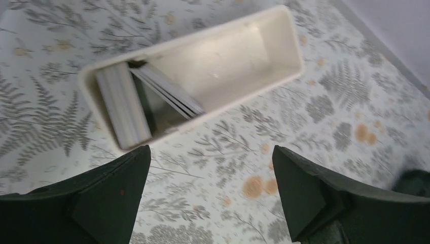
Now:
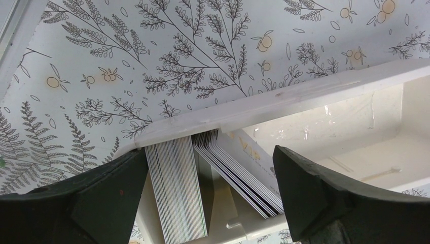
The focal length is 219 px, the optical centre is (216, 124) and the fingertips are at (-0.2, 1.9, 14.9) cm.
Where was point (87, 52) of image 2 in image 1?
[45, 29]
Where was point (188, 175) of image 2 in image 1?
[129, 90]
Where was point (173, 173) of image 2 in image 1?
[118, 88]
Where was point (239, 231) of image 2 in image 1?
[172, 131]
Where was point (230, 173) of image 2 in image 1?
[159, 88]
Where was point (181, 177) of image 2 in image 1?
[124, 91]
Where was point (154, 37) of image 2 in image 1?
[94, 18]
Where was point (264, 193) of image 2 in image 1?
[185, 101]
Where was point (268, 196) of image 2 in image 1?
[189, 103]
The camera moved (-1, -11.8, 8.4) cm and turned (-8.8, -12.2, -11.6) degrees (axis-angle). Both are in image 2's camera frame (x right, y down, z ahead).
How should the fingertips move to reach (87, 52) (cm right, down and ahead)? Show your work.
In image 1: (45, 29)
Lens distortion: small
Without the rotation = (45, 29) rotated by (8.8, 12.2, 11.6) degrees = (123, -27)
Shift in y = -27 - 52 = -79 px
Pixels from centre = -27 - 124 = -151 px
Depth = (focal length * move down - pixels from centre * move ahead) / shift = (219 * (-11.8) - (-151) * 8.4) / (-79) = (-2584.2 - (-1268.4)) / (-79) = -1315.8 / (-79) = 16.7 cm
Right of the camera = (x - centre x) * depth / focal length = (87 - 216) * 16.7 / 219 = -9.8 cm
Down from the camera = (y - centre y) * depth / focal length = (52 - 124) * 16.7 / 219 = -5.5 cm
From the fingertips = (right, down, depth) - fingertips = (-9.8, -5.5, 16.7) - (-0.2, 1.9, 14.9) = (-9.6, -7.4, 1.8) cm
If I closed now, would that point be between the fingertips? no
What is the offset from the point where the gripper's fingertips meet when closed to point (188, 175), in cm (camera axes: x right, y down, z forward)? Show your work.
In image 1: (129, 90)
Lens distortion: small
Without the rotation = (129, 90) rotated by (8.8, 12.2, 11.6) degrees = (189, 45)
Shift in y = 45 - 175 = -130 px
Pixels from centre = 45 - 124 = -79 px
Depth = (focal length * move down - pixels from centre * move ahead) / shift = (219 * (-11.8) - (-79) * 8.4) / (-130) = (-2584.2 - (-663.6)) / (-130) = -1920.6 / (-130) = 14.8 cm
Right of the camera = (x - centre x) * depth / focal length = (188 - 216) * 14.8 / 219 = -1.9 cm
Down from the camera = (y - centre y) * depth / focal length = (175 - 124) * 14.8 / 219 = 3.4 cm
From the fingertips = (right, down, depth) - fingertips = (-1.9, 3.4, 14.8) - (-0.2, 1.9, 14.9) = (-1.7, 1.5, -0.1) cm
If I closed now, would that point be between the fingertips? yes
